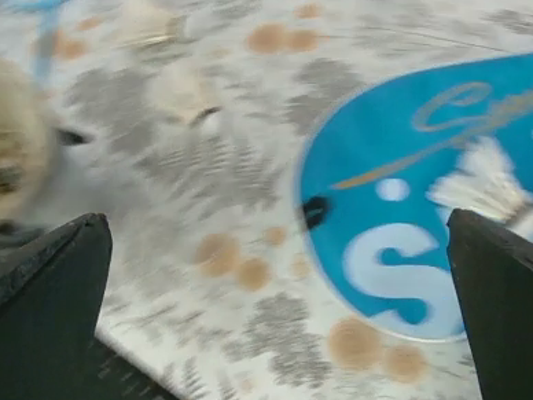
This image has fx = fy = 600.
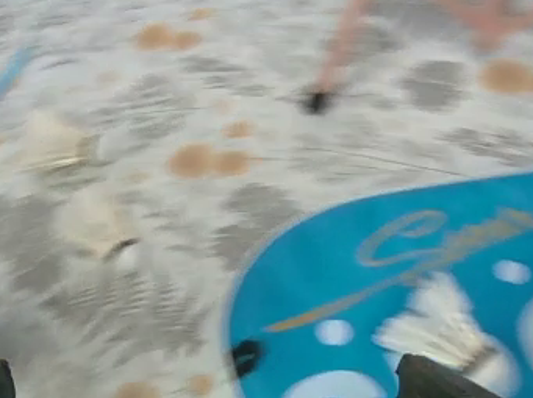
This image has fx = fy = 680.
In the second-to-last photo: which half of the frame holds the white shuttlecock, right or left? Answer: left
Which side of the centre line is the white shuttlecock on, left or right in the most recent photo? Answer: left
